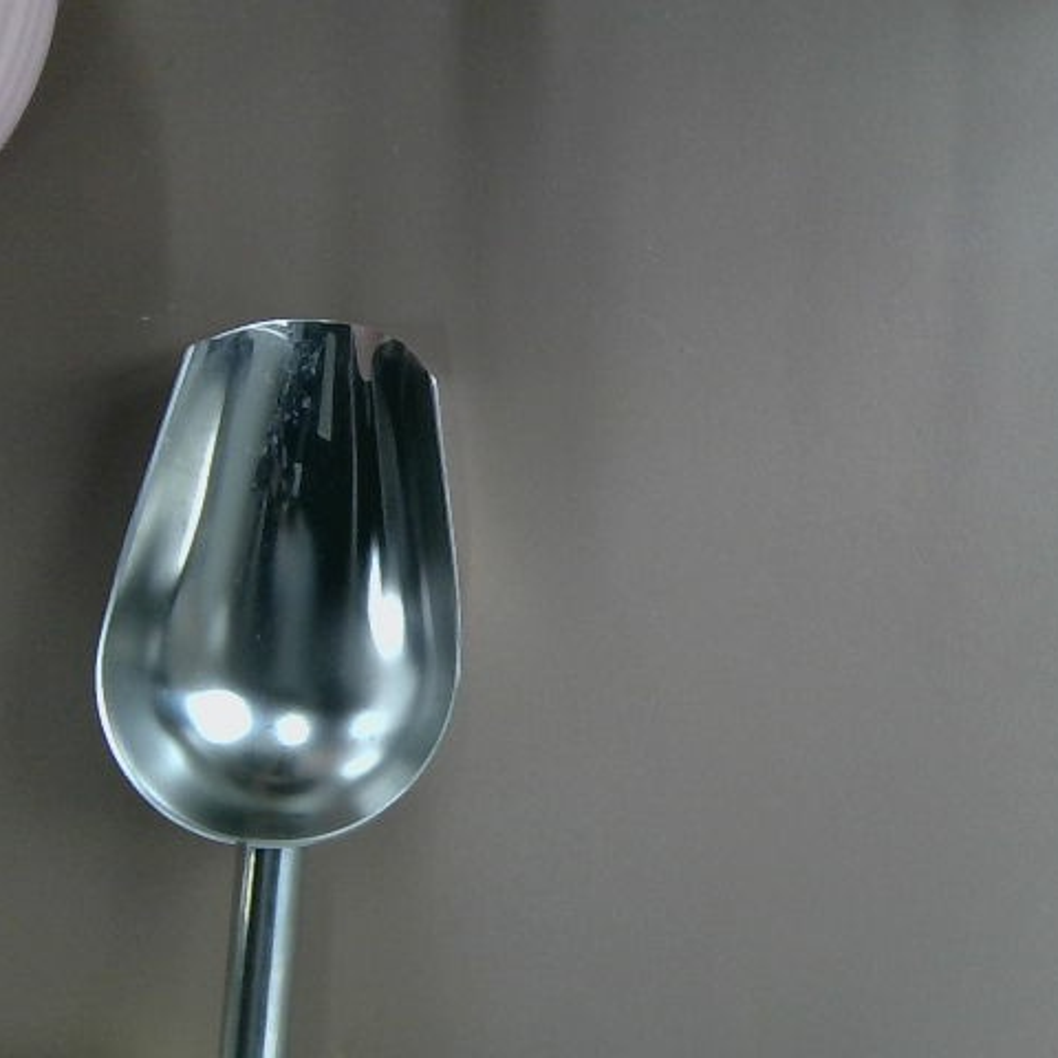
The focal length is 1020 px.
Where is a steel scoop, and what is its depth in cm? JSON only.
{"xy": [281, 651], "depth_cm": 28.8}
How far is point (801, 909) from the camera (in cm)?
35.2
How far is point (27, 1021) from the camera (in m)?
0.334
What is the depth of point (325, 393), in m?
0.295
